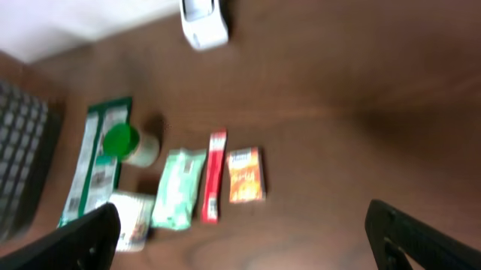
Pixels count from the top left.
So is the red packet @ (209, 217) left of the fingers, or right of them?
I'd say left.
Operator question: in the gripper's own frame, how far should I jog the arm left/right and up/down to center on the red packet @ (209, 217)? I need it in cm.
The gripper should go 4.9 centimetres to the left and 21.7 centimetres down.
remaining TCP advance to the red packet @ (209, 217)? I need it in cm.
About 23.0 centimetres, forward only.
